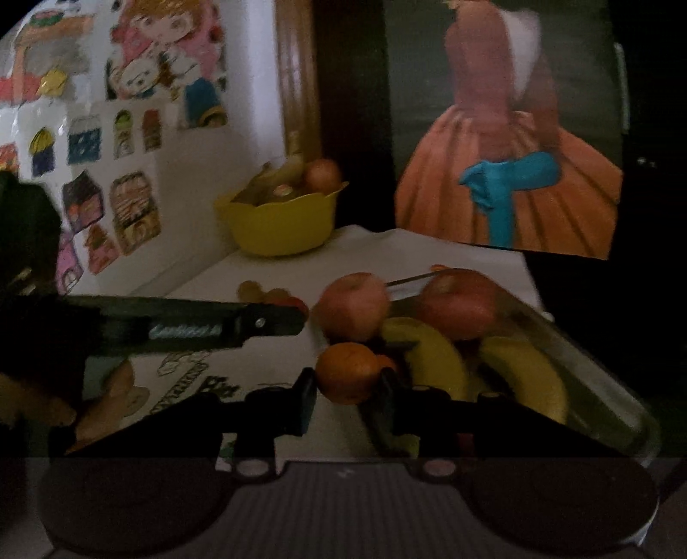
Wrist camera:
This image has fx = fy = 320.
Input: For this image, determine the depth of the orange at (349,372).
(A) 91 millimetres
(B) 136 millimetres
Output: B
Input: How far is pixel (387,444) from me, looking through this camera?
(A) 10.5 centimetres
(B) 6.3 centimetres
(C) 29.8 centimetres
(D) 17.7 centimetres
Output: D
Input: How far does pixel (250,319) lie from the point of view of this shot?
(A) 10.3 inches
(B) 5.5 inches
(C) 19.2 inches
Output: B
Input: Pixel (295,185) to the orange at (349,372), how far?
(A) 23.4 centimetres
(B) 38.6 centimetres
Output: B
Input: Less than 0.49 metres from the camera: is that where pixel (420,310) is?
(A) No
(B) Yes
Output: B
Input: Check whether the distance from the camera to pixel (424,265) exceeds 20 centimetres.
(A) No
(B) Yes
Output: B
